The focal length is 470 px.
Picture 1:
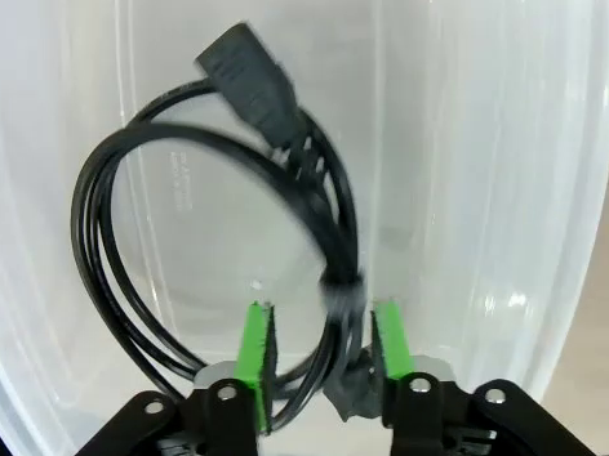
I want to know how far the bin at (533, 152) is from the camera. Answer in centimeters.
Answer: around 22.0 centimeters
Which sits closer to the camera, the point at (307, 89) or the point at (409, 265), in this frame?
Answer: the point at (307, 89)
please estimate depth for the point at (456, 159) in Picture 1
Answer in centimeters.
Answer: around 22.3 centimeters
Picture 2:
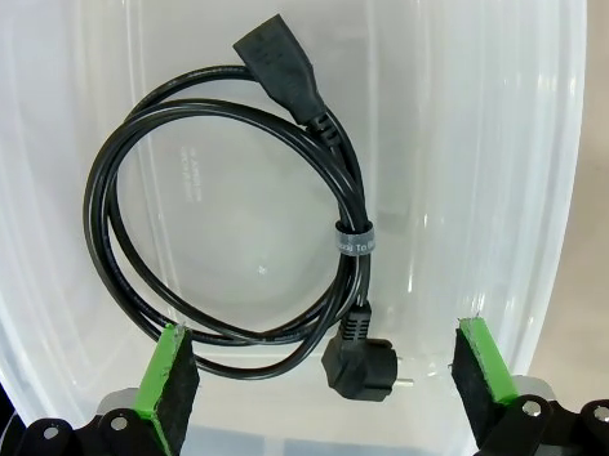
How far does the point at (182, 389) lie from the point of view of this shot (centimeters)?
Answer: around 12.5 centimeters
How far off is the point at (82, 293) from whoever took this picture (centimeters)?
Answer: around 22.2 centimeters
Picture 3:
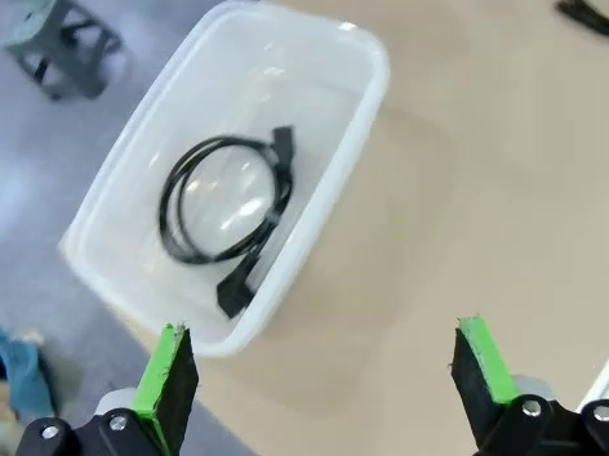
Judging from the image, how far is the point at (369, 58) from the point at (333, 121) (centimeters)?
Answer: around 10.4 centimeters
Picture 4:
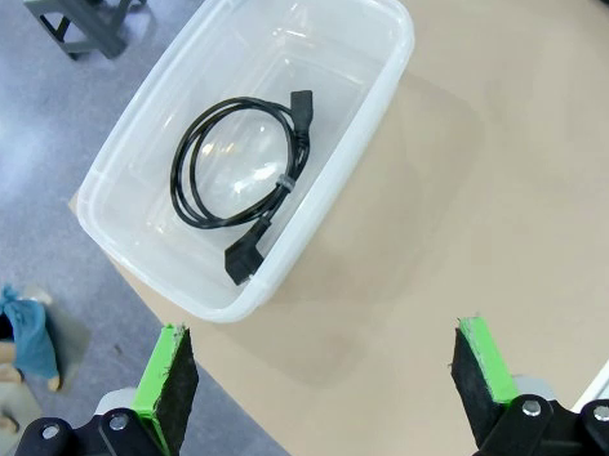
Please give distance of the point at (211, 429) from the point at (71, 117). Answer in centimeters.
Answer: around 135.0 centimeters
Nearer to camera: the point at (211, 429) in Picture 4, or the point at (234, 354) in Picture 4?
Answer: the point at (234, 354) in Picture 4
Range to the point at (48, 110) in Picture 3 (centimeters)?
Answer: around 185.1 centimeters
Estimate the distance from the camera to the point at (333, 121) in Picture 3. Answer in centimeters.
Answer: around 51.1 centimeters
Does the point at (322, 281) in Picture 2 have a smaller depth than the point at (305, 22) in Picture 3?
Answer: yes
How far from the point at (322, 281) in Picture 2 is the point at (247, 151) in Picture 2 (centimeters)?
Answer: around 8.5 centimeters
